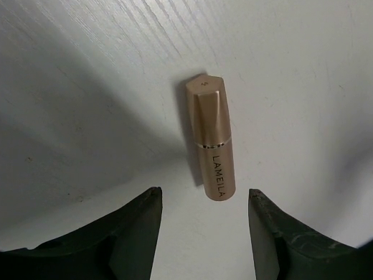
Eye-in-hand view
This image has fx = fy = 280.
Is the breadth of the rose-gold lipstick at 211,138 smaller than 0.3 inches? Return a boolean.
False
In this picture, how far from the camera is the rose-gold lipstick at 211,138?
5.8 inches
